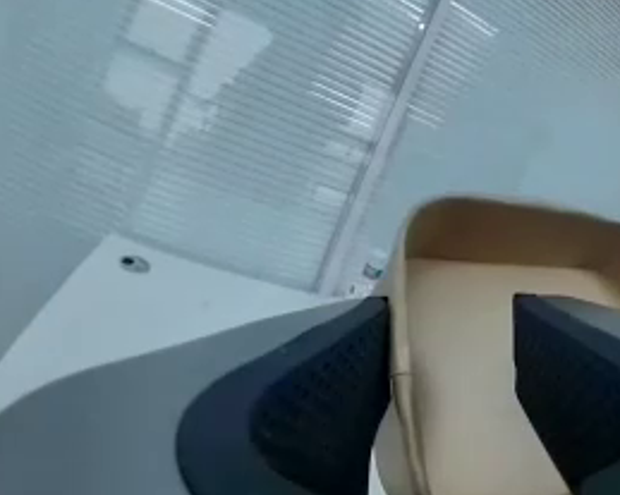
Prompt: Report the depth value at the spot at 207,326.
Response: 73.1 cm.

Prompt: Checking: how far is the spot at 578,25 from my camera right now?
Response: 73.6 cm.

Prompt: What's the distance between the spot at 587,65 and the spot at 369,185?
Response: 80.9 cm.

Prompt: Range to the spot at 185,127?
Response: 81.0 cm.

Prompt: Estimate the camera's range to the spot at 587,65.
Response: 79.2 cm.

